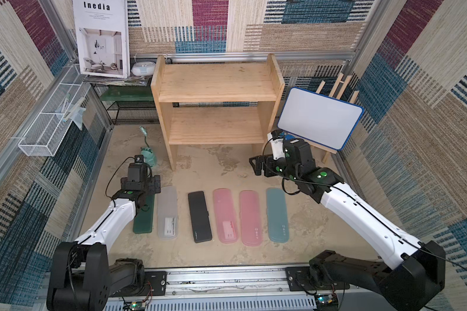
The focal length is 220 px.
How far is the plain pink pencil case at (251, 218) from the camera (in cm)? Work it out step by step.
Endpoints: (249, 189), (253, 246)
Physical size ≈ 23.0 cm
Size in the image = √((253 − 249)² + (246 − 189)²) = 57 px
Distance from the camera = focal length × physical size / size in the image = 220 × 23.0 / 57 = 88.8 cm
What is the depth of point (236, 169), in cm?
103.8
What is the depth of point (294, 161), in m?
0.604
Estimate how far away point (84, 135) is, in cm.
103.6
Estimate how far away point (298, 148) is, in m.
0.578
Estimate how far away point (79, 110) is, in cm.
79.8
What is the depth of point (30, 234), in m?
0.716
